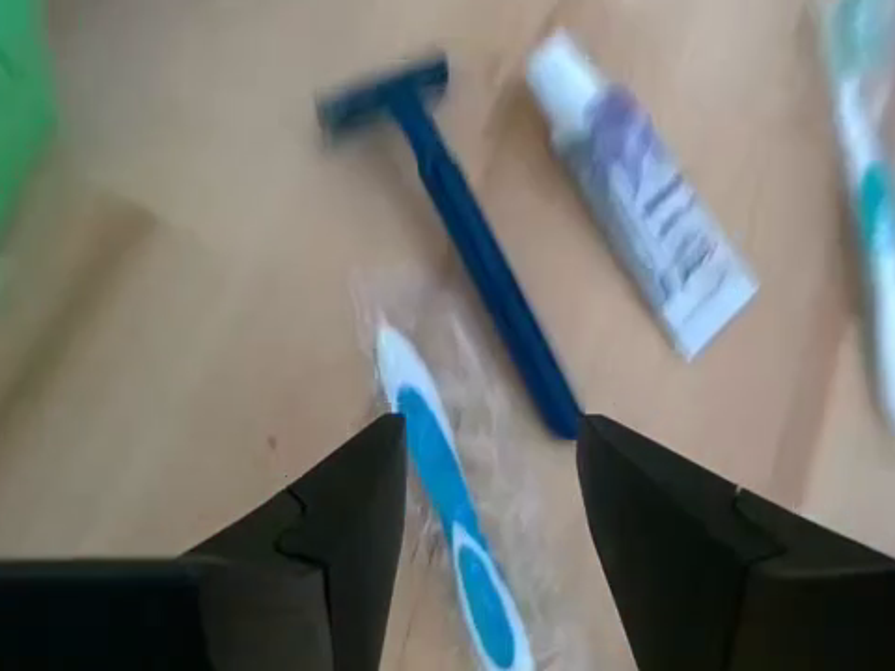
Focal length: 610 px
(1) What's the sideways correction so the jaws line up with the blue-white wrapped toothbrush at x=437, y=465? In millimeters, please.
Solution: left 11 mm
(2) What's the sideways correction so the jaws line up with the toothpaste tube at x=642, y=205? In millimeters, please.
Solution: right 48 mm
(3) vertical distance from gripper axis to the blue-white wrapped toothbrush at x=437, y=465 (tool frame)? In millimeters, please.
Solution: down 32 mm
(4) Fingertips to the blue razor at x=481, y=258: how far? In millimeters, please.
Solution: 73 mm
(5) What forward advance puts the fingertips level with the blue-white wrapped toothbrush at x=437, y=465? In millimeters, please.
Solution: 46 mm
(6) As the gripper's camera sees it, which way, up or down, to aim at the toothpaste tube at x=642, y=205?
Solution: up
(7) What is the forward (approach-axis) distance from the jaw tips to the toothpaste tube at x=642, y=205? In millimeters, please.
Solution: 83 mm
